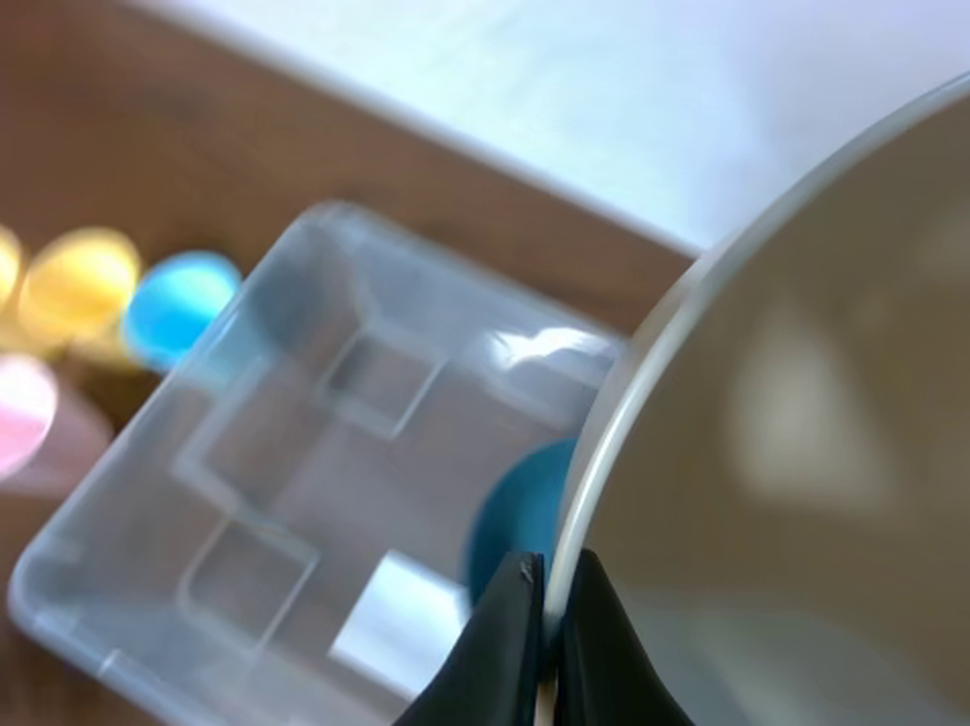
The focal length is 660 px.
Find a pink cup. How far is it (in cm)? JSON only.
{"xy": [19, 434], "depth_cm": 41.0}
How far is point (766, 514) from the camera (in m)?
0.13
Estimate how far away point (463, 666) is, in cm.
6.6
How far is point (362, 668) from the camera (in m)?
0.43
